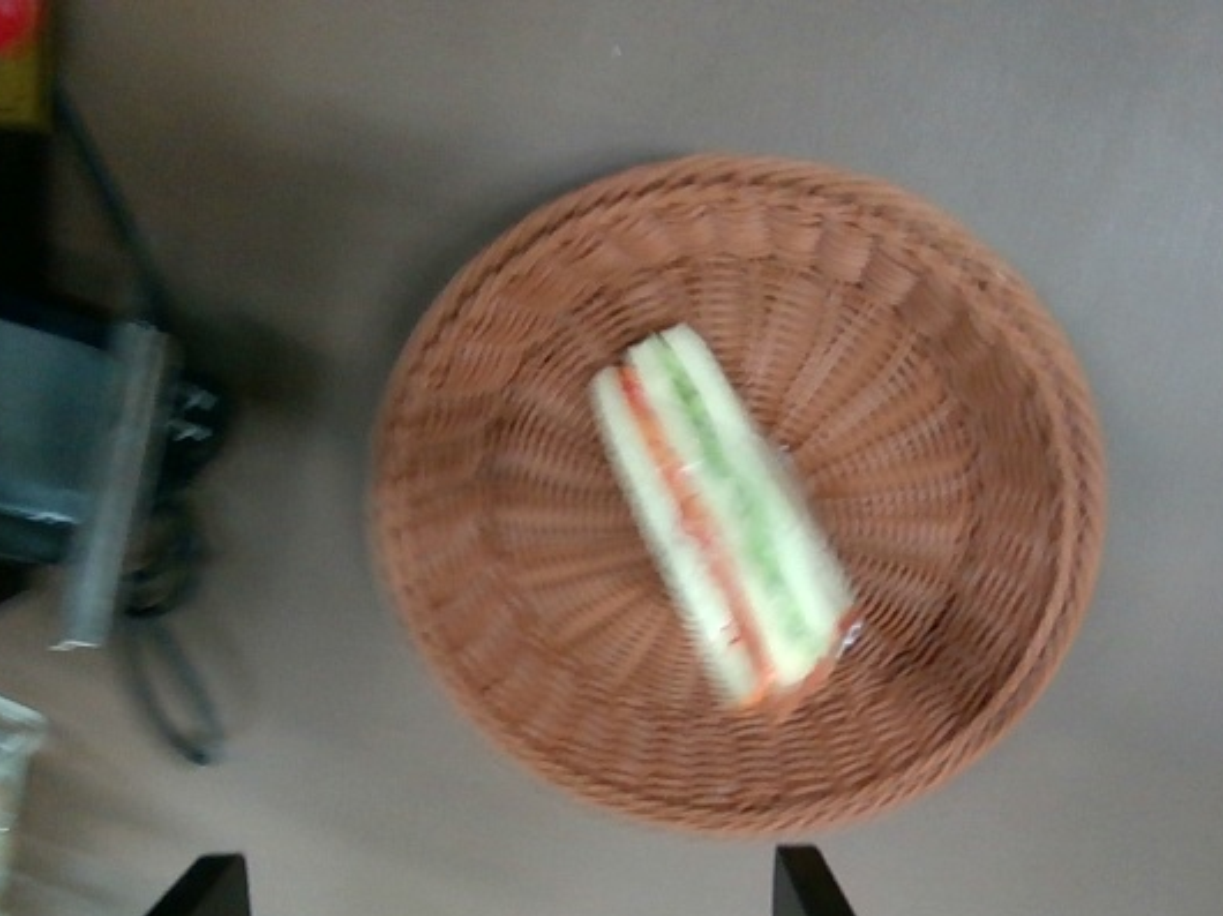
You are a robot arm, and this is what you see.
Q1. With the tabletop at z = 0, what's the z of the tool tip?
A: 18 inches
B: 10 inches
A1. B

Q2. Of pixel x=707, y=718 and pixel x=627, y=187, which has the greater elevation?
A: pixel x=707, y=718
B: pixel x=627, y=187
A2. B

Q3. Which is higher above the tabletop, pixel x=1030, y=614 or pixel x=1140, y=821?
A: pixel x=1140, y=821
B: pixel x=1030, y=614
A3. B

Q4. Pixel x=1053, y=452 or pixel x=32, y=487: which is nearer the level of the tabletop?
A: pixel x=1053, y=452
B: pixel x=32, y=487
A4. A

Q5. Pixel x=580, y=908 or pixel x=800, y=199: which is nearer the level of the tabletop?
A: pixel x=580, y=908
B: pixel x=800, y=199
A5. A

